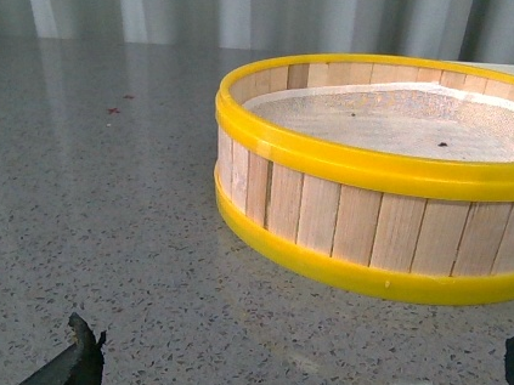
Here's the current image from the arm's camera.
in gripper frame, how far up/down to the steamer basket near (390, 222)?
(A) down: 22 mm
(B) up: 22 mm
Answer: A
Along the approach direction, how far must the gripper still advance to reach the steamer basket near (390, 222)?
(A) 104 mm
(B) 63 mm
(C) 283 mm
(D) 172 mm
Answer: A
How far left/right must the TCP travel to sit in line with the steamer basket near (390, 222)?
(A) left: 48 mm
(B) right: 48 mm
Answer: B
